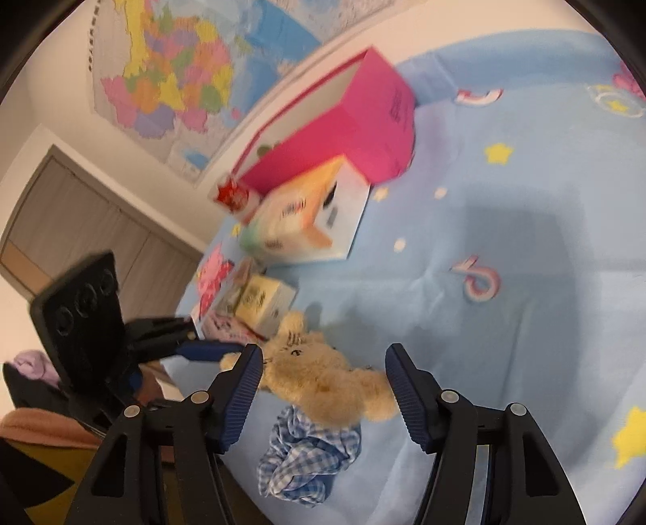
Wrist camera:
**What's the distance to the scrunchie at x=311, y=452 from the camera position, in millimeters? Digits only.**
110

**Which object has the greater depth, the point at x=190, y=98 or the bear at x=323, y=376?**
point at x=190, y=98

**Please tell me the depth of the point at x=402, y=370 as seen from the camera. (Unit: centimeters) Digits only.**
9.2

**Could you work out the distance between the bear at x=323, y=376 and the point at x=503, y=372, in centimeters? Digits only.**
9.1

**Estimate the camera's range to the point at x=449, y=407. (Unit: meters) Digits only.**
0.067

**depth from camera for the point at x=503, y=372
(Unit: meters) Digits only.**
0.090

